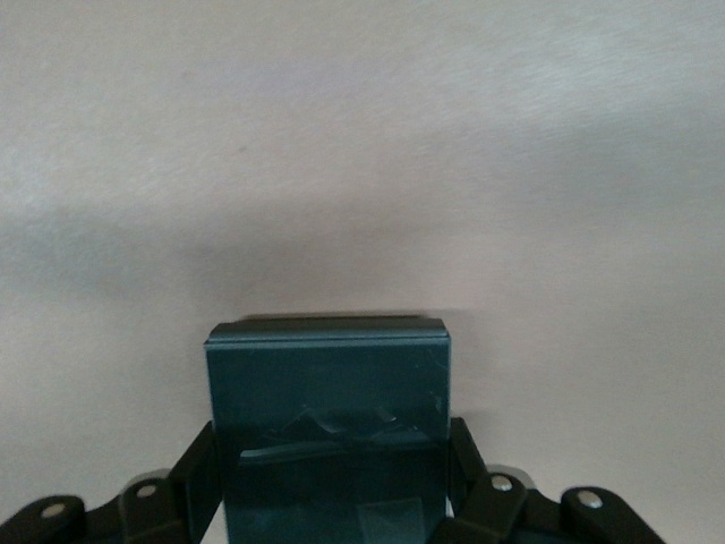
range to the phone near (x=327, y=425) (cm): 13.2
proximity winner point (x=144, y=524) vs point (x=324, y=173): point (x=144, y=524)
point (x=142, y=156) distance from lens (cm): 13.3
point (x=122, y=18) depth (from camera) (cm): 12.5
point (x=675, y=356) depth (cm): 14.9
